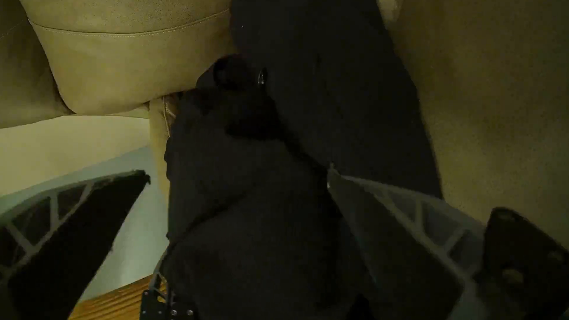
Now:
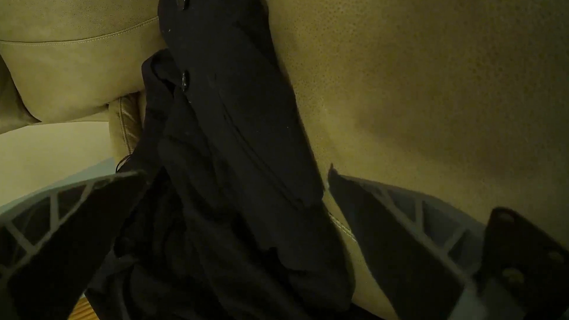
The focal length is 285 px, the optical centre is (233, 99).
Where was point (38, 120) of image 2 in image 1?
[73, 112]
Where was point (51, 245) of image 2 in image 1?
on the gripper
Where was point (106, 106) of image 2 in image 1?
[147, 104]
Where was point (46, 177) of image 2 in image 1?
[66, 164]
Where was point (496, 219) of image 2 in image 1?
on the gripper
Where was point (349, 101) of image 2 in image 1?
[510, 145]
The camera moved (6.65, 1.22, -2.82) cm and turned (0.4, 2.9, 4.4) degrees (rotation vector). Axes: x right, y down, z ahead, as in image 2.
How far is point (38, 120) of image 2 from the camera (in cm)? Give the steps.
Same point in image 1: (73, 112)
Lens distortion: too large to triangulate
Depth by eye ≈ 61.9 cm
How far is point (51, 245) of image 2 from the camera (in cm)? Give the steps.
Same point in image 1: it moves with the camera, so can't triangulate
Depth by eye ≈ 6.4 cm
